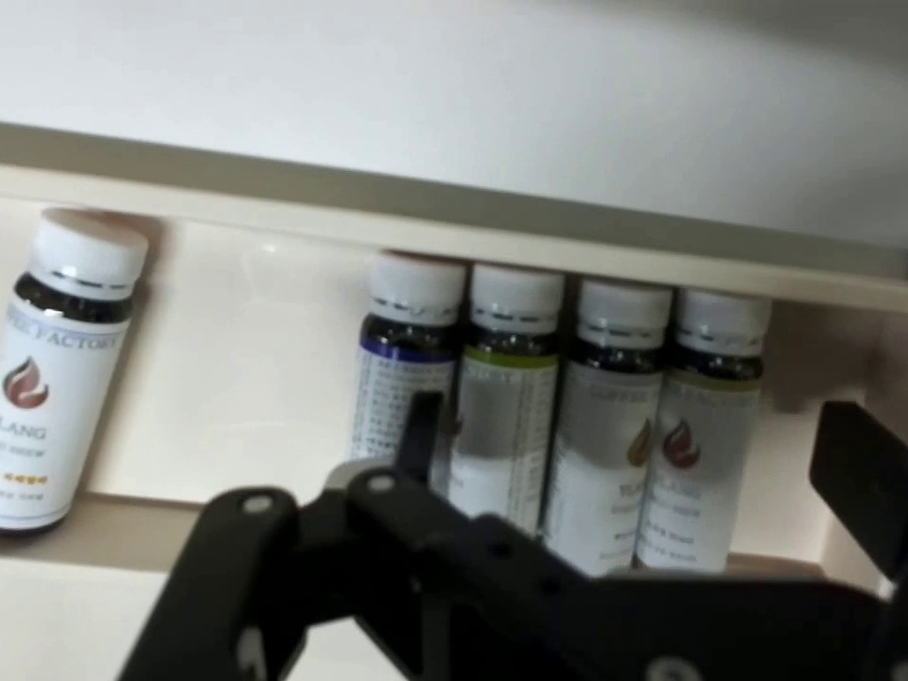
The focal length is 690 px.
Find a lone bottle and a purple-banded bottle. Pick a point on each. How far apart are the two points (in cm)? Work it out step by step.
Lone bottle: pixel (47, 377), depth ≈ 16.1 cm
Purple-banded bottle: pixel (406, 369), depth ≈ 16.3 cm
Difference in the image plane ≈ 8.3 cm
Depth difference = 16.3 - 16.1 = 0.2 cm
Distance = √(difference in the image plane² + depth difference²) = √(8.3² + 0.2²) = 8.3 cm
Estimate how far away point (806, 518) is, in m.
0.202
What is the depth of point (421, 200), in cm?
17.6
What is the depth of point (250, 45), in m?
0.164
